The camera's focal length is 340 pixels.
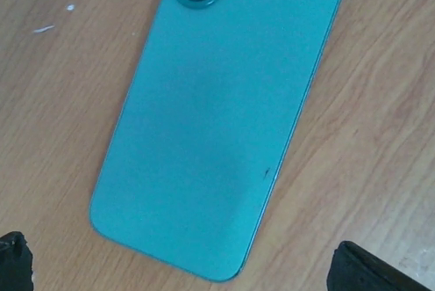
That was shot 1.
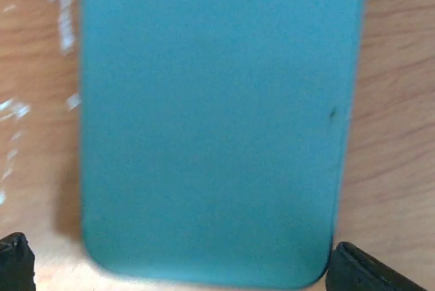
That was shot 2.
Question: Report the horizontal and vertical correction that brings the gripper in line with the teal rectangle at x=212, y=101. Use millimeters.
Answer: 8 mm to the right; 39 mm up

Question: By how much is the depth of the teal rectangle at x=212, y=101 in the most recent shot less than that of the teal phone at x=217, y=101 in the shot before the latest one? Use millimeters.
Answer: 56 mm

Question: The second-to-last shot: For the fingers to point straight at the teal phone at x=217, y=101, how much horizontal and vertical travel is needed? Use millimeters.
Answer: 15 mm to the right; 18 mm up

